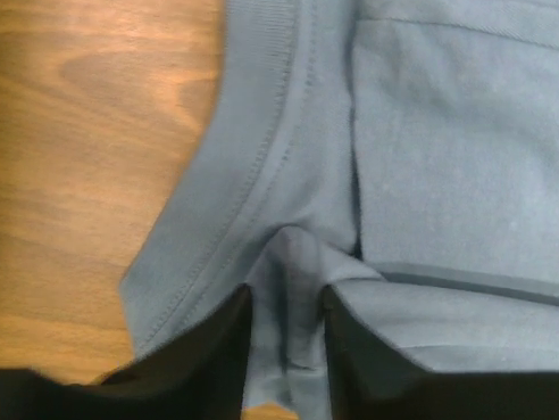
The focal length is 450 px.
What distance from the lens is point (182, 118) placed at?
0.484 ft

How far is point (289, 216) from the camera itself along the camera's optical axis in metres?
0.152

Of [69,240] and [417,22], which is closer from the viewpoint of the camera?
[417,22]

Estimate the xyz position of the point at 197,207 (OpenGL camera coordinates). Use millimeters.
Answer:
(-28, 1, -154)

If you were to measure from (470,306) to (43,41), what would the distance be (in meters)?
0.169

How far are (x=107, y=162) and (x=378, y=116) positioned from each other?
0.295 ft

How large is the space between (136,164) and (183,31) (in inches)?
1.75

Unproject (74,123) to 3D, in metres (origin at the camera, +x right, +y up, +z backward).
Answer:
(-0.065, 0.027, -0.146)

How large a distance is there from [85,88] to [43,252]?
5.9 centimetres

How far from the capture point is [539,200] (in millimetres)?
159

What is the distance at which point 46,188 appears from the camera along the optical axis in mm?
151

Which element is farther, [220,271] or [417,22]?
[220,271]

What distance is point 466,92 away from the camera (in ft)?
0.469

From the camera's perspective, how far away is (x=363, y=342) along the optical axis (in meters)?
0.092

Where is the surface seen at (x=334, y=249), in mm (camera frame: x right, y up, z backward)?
(20, -14, -156)

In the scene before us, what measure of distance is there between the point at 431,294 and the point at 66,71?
0.470 feet

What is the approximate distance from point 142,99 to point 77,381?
0.370ft

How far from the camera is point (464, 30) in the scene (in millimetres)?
139

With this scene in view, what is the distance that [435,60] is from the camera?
0.139m

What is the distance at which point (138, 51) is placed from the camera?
141mm
